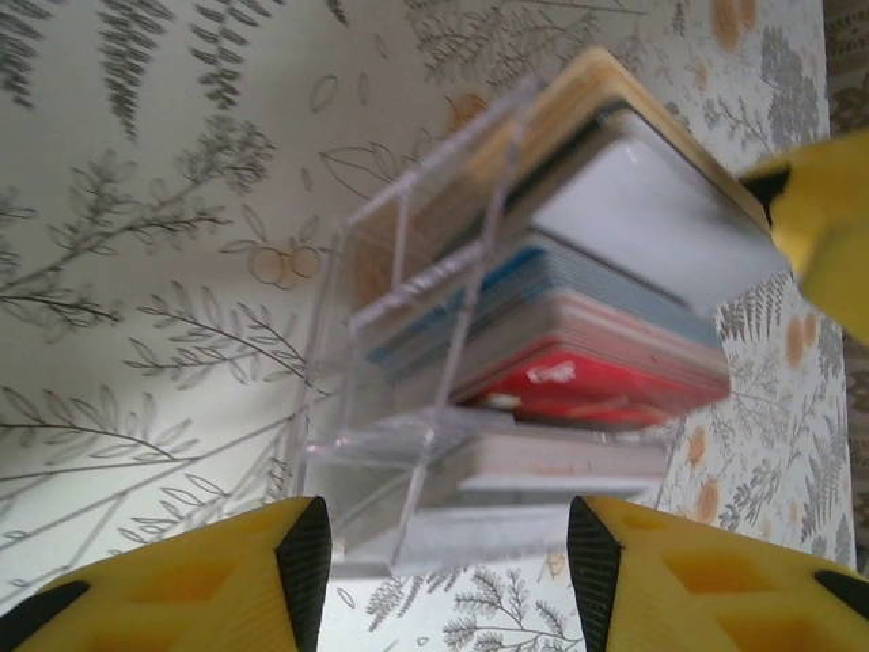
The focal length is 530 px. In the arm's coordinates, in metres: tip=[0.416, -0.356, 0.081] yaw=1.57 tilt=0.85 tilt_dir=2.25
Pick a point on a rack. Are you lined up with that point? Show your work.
Rack: at (367, 408)
Where the gripper would land if it went straight down: (298, 466)
Offset right in the picture: about 0.014 m
Offset up in the picture: about 0.015 m
Picture right, in the arm's axes = (cos(yaw), sin(yaw)) = (cos(1.57), sin(1.57)) = (0.001, 1.000)
Picture up, in the arm's axes = (-sin(yaw), cos(yaw)) = (-1.000, 0.001)
Move = offset right * picture right + offset up * picture up = 0.014 * (0.001, 1.000) + 0.015 * (-1.000, 0.001) = (-0.015, 0.014) m
Target = tip + move = (0.416, -0.356) + (-0.015, 0.014) = (0.401, -0.342) m
Distance to move = sqrt((-0.015)^2 + 0.014^2) = 0.021 m
Lined up (within 0.02 m)? 0.021 >= 0.02, so no
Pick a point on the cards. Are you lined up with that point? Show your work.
Cards: at (598, 381)
Where the gripper would land if it went straight down: (298, 466)
Offset right in the picture: about 0.043 m
Offset up in the picture: about 0.023 m
Picture right, in the arm's axes = (cos(yaw), sin(yaw)) = (cos(1.57), sin(1.57)) = (0.001, 1.000)
Picture up, in the arm's axes = (-sin(yaw), cos(yaw)) = (-1.000, 0.001)
Move = offset right * picture right + offset up * picture up = 0.043 * (0.001, 1.000) + 0.023 * (-1.000, 0.001) = (-0.023, 0.043) m
Target = tip + move = (0.416, -0.356) + (-0.023, 0.043) = (0.393, -0.313) m
Distance to move = sqrt((-0.023)^2 + 0.043^2) = 0.049 m
Lined up (within 0.02 m)? 0.049 >= 0.02, so no
